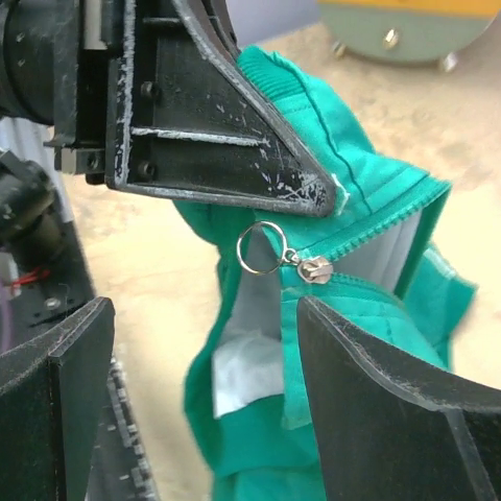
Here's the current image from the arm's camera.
Question: Reading the picture as a north-up map, is the ribbed hem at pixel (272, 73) further north than the silver zip slider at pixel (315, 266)?
Answer: Yes.

Question: If a gradient fades the image to black at its bottom edge, which of the ribbed hem or the silver zip slider would be dimmed more?
Answer: The silver zip slider.

